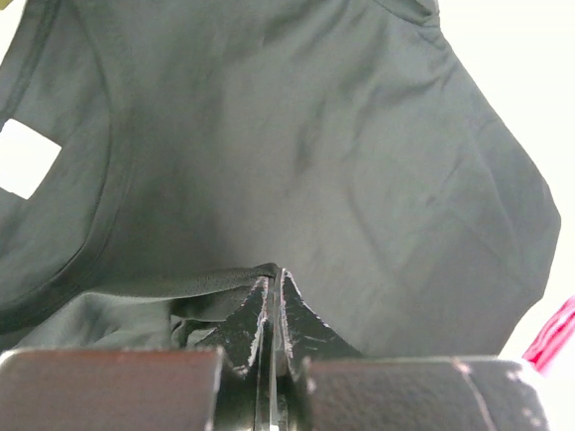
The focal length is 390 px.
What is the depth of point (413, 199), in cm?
34.3
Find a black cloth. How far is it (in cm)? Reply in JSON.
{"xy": [310, 133], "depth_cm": 27.3}
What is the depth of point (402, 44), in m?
0.284
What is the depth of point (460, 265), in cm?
40.7
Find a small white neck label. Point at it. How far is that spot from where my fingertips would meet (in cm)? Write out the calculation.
Where the fingertips would meet: pixel (274, 282), depth ≈ 14.9 cm
Small white neck label: pixel (22, 158), depth ≈ 19.8 cm
Forward = object depth - fingertip depth = 19.8 - 14.9 = 4.9 cm
Right of the fingertips ≈ -13.0 cm
Down from the fingertips ≈ -5.7 cm
Total distance = sqrt(forward^2 + right^2 + down^2) = sqrt(4.9^2 + (-13.0)^2 + (-5.7)^2) = 15.0 cm
